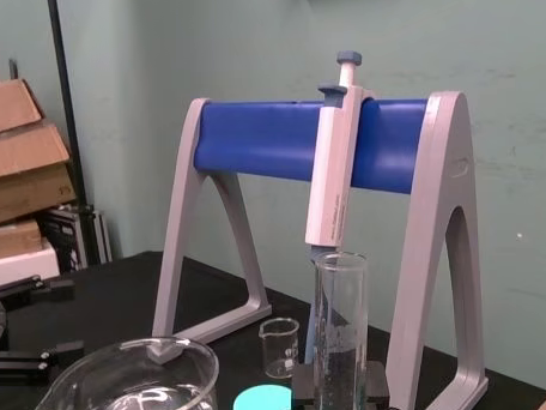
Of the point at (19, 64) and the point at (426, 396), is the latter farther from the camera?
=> Nope.
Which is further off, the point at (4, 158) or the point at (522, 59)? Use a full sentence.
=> When the point at (4, 158) and the point at (522, 59) are compared by camera distance, the farther is the point at (4, 158).
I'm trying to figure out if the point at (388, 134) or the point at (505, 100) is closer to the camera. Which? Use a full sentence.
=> Between the point at (388, 134) and the point at (505, 100), the one closer to the camera is the point at (388, 134).
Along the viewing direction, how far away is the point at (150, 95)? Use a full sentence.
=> In camera coordinates, the point at (150, 95) has a depth of 1380 millimetres.
